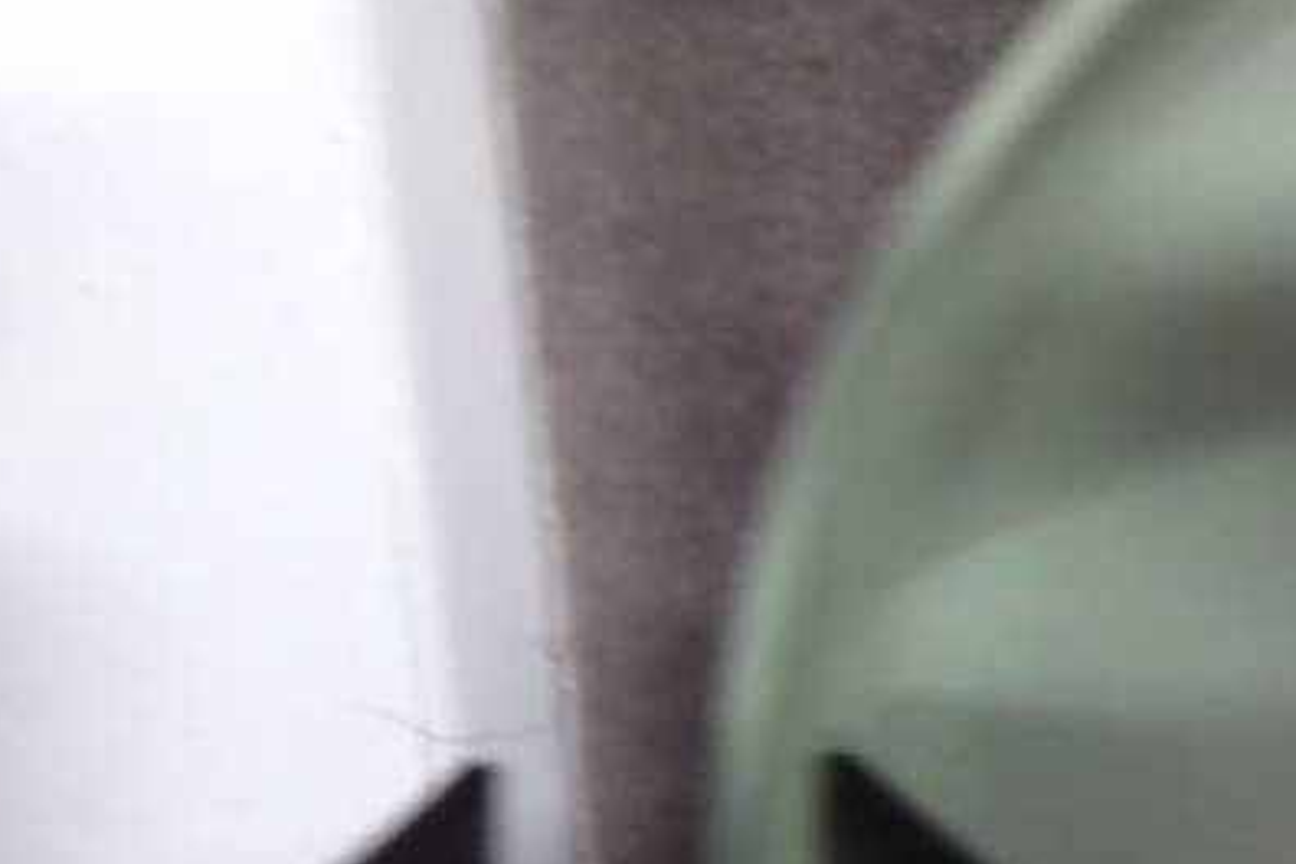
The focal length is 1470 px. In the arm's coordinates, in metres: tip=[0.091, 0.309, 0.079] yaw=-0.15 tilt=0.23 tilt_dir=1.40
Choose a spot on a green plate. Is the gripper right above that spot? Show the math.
Green plate: at (1219, 492)
Spot straight below the gripper: (657, 636)
Offset right in the picture ≈ 0.067 m
Offset up in the picture ≈ 0.018 m
Picture right, in the arm's axes = (cos(yaw), sin(yaw)) = (cos(-0.15), sin(-0.15)) = (0.989, -0.149)
Picture up, in the arm's axes = (-sin(yaw), cos(yaw)) = (0.149, 0.989)
Move = offset right · picture right + offset up · picture up = 0.067 · (0.989, -0.149) + 0.018 · (0.149, 0.989) = (0.069, 0.008) m
Goal = tip + move = (0.091, 0.309) + (0.069, 0.008) = (0.160, 0.317) m
Distance to move = √(0.069² + 0.008²) = 0.069 m
Lined up (within 0.02 m)? 0.069 ≥ 0.02, so no
